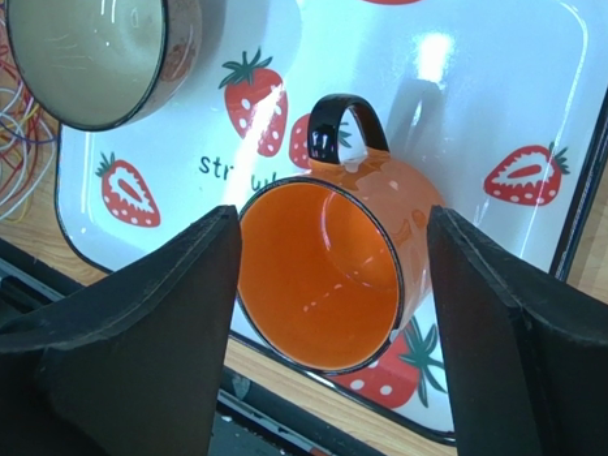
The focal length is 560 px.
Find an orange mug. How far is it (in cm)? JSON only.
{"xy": [335, 258], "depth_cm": 32.5}
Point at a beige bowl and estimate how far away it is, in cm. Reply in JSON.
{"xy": [104, 14], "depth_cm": 36.2}
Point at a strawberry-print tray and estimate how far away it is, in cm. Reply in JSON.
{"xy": [470, 28], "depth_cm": 28.0}
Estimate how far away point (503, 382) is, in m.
0.079
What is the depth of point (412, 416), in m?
0.323
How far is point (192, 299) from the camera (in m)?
0.100
